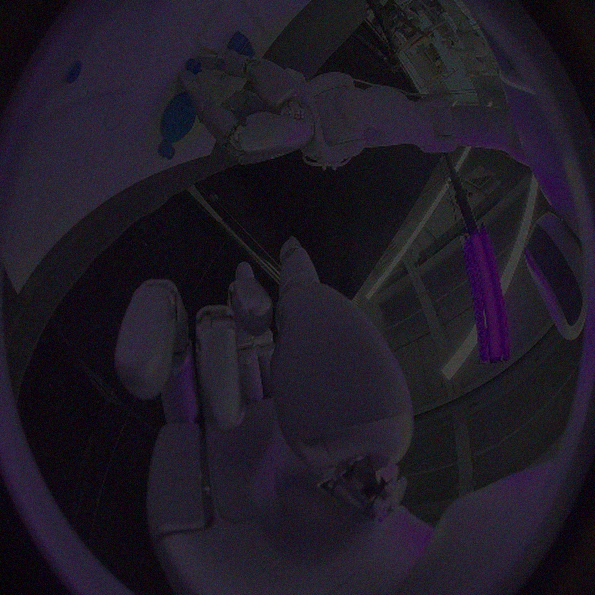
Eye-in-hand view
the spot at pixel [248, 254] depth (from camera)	99.5 cm
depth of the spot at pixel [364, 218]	98.8 cm
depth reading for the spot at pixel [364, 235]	104.2 cm
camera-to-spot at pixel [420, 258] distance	255.0 cm
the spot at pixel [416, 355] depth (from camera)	201.5 cm
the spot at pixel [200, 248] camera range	78.3 cm
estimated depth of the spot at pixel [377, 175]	84.8 cm
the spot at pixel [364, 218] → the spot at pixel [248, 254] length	76.0 cm
